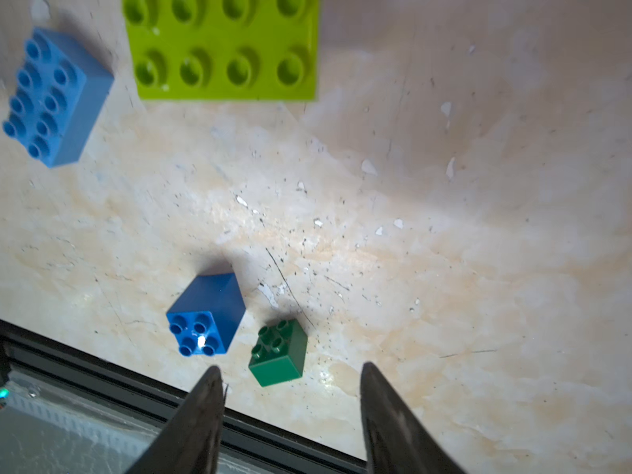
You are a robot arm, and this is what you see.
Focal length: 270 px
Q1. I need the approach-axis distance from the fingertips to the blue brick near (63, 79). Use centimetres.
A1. 9.2 centimetres

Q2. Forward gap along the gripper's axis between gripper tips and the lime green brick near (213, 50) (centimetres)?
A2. 3.7 centimetres

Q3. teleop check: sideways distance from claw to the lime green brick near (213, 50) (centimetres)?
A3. Left: 2.6 centimetres

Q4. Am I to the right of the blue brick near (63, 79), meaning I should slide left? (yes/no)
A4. Yes

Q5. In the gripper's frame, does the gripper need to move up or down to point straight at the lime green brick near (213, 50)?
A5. Up

